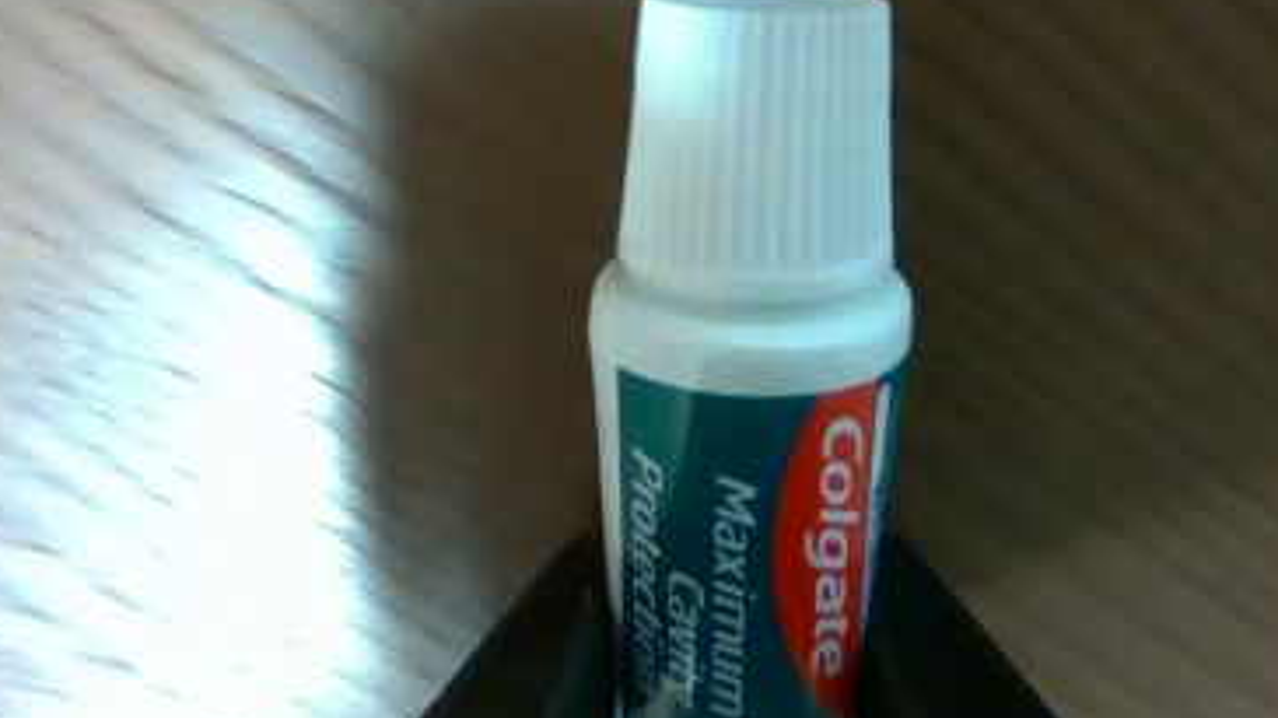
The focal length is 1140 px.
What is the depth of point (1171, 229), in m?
0.090
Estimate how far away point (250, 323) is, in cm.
8.7
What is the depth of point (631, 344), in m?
0.067
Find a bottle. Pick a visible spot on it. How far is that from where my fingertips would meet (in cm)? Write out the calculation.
Where the fingertips would meet: at (702, 595), depth ≈ 9.5 cm
Bottle: at (754, 306), depth ≈ 6.4 cm
Forward = object depth - fingertip depth = 6.4 - 9.5 = -3.1 cm
Right of the fingertips ≈ 0.3 cm
Down from the fingertips ≈ -2.7 cm
Distance = √(forward² + right² + down²) = √((-3.1)² + 0.3² + (-2.7)²) = 4.1 cm
